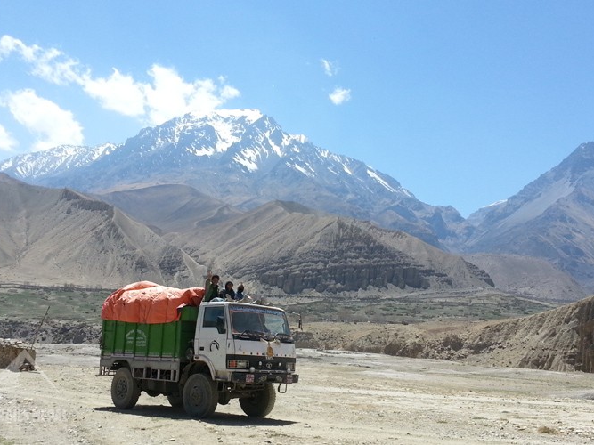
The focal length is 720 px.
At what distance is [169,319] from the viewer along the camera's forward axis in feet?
58.2

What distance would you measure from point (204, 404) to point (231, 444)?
3.78m

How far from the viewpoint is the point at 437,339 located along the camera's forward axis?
6446cm

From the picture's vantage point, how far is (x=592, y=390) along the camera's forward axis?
34.3m

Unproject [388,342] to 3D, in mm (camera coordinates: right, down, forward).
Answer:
(8918, 11673, 70310)

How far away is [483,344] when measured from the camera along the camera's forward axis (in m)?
58.6

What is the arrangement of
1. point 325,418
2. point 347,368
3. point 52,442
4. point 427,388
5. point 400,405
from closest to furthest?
point 52,442
point 325,418
point 400,405
point 427,388
point 347,368

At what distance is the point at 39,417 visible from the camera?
16.5m

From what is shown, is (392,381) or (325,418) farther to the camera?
(392,381)

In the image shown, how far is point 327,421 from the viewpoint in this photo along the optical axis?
17993mm

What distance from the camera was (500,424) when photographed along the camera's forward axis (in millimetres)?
18214

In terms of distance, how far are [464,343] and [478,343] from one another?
2.05m

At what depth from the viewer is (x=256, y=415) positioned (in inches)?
725

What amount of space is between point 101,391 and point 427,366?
31868 mm

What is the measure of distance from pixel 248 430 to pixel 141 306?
16.2ft

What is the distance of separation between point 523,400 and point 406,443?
1580 cm

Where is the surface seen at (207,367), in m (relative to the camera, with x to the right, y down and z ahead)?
(-2.12, 3.44, 17.06)

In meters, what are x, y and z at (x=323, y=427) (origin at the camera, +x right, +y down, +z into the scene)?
(0.61, 4.68, 16.41)

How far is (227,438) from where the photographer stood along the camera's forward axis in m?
14.1

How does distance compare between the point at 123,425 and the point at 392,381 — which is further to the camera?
the point at 392,381

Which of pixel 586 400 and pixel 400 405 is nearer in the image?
pixel 400 405

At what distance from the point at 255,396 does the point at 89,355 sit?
43.1 metres

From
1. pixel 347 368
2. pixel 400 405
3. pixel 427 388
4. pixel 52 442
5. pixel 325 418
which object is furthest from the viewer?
pixel 347 368
